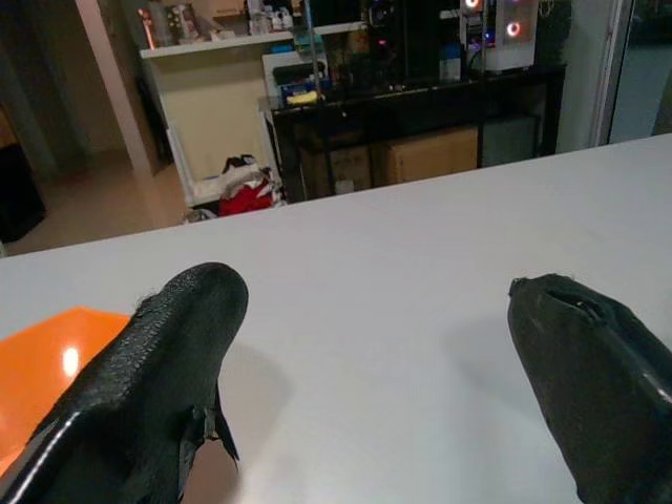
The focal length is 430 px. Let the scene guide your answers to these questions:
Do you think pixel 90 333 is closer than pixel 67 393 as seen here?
No

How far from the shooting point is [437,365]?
30.6cm

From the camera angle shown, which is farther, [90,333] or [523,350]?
[90,333]

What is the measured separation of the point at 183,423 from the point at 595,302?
7.2cm

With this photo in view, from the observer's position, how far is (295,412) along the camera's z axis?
0.284 m

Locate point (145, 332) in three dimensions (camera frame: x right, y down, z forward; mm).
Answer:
(-31, 13, 67)

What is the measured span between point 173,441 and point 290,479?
0.665 ft

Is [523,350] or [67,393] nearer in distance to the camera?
[67,393]

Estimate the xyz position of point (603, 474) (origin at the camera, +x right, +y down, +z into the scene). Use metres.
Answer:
(0.044, 0.037, 0.071)

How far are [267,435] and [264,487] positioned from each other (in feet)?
0.115

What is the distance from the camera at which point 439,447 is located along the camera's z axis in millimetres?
248

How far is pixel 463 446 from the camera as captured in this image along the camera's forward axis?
0.807 ft

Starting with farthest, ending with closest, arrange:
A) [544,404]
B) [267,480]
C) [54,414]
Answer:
[267,480] > [544,404] > [54,414]

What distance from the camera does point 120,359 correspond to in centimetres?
6.2

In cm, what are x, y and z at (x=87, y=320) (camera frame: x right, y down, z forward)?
(-17.9, 4.9, 29.9)

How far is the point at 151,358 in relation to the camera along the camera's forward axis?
63 mm

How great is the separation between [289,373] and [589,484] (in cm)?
26.3

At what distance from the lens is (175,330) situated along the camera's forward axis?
69mm

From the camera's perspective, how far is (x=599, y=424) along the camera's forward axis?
7.1 cm

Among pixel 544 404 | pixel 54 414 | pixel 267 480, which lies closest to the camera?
pixel 54 414

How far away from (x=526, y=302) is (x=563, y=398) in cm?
2.0

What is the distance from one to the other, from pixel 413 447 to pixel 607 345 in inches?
8.24

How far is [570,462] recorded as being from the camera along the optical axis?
0.080m
